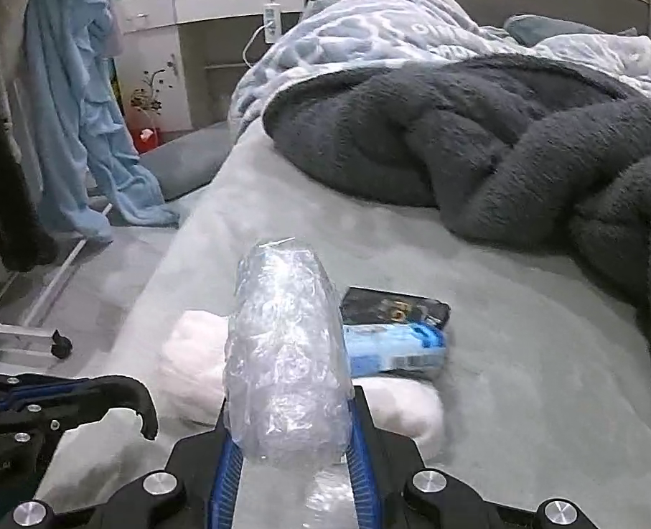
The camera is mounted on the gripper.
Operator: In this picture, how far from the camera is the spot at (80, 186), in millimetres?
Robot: Close to 1083 millimeters.
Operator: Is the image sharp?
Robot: It is a little soft and grainy, but the main objects are still clear.
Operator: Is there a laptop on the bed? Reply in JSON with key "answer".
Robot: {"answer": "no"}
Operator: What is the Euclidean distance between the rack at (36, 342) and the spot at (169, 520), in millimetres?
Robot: About 982 millimeters, straight-line.
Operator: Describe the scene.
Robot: A black and blue gripper holds a bubble-wrapped item above a bed with a pale cover. Behind it lie a blue packet, a dark packet and something pale and soft, with a fluffy dark grey blanket further back. On the left, light blue fabric hangs down near a white wheeled frame on the floor.
